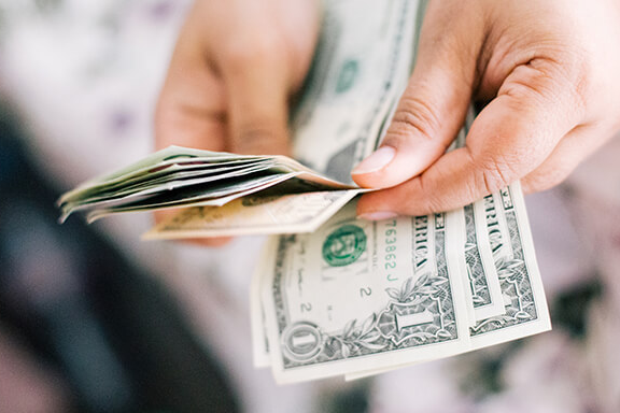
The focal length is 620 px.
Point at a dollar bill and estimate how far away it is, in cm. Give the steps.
Position in the image: (363, 297)
Endpoints: (266, 314), (460, 278)
Apparent size = sqrt((460 - 266)^2 + (314 - 278)^2) = 197 px
True size ≈ 6.5 cm
Depth = focal length * true size / apparent size = 620 * 6.5 / 197 = 20.5 cm
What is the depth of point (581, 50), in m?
0.181
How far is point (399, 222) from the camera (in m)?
0.209
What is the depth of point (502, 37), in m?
0.193
